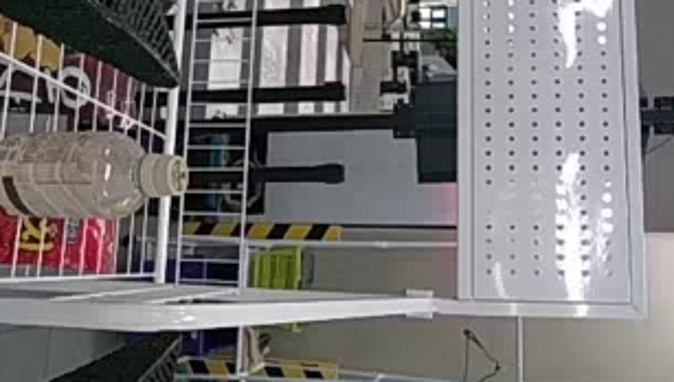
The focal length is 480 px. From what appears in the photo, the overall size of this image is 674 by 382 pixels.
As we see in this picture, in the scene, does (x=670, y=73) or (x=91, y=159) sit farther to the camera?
(x=670, y=73)

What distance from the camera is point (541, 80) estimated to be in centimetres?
50.8

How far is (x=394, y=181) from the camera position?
7.256ft

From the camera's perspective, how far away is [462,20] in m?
0.536

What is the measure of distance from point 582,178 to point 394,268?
1.675m

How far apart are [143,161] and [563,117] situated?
410 mm

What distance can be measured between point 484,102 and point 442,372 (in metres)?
1.738

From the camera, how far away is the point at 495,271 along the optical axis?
1.575 ft

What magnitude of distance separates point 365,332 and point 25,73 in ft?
5.814

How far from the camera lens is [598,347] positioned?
189.1 centimetres

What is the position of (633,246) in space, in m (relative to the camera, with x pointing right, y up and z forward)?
(0.298, -0.056, 0.456)

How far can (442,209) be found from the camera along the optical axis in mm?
2148

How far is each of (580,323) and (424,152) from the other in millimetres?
1095

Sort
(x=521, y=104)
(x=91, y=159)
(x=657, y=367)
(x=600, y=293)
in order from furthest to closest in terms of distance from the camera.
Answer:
1. (x=657, y=367)
2. (x=521, y=104)
3. (x=600, y=293)
4. (x=91, y=159)

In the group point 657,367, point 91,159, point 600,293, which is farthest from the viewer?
point 657,367

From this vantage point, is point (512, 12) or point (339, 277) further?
point (339, 277)

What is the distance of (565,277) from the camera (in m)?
0.464

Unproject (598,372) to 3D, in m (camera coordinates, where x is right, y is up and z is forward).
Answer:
(1.086, -0.753, 1.877)

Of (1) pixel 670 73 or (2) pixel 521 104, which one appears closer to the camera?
(2) pixel 521 104

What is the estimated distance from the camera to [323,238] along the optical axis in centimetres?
218.4

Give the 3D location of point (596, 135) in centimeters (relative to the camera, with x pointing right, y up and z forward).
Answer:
(27.3, 5.9, 48.4)

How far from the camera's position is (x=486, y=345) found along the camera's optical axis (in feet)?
6.428

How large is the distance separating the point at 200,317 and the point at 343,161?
1990mm
